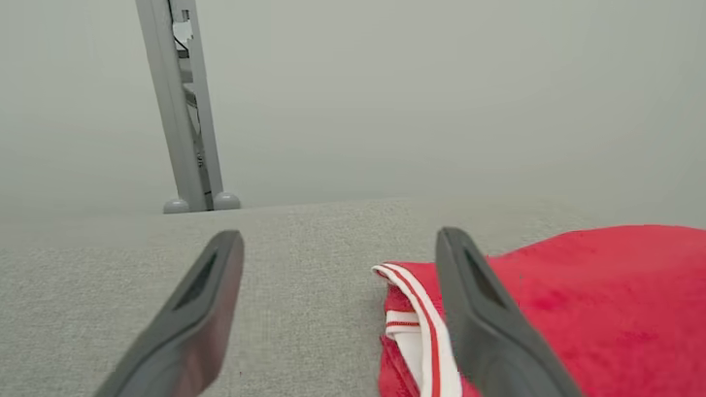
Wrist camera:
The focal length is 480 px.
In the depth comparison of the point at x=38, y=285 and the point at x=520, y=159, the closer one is the point at x=38, y=285.
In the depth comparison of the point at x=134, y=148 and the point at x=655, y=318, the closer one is the point at x=655, y=318.
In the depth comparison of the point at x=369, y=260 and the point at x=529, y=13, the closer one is the point at x=369, y=260.
